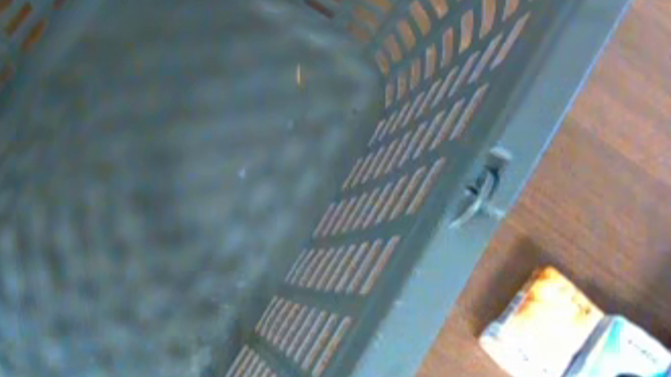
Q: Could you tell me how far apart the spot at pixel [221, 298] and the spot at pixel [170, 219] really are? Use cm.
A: around 6.5 cm
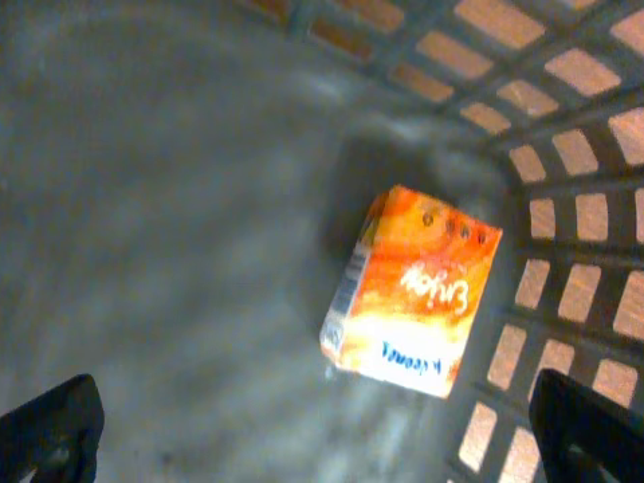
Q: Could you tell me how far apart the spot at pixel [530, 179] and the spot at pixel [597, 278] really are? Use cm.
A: around 5.2 cm
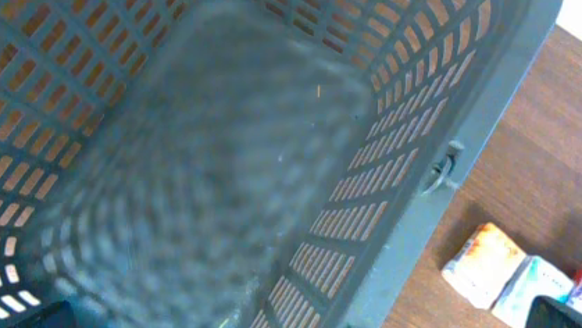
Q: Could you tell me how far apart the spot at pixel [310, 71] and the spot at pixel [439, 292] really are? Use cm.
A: around 27.6 cm
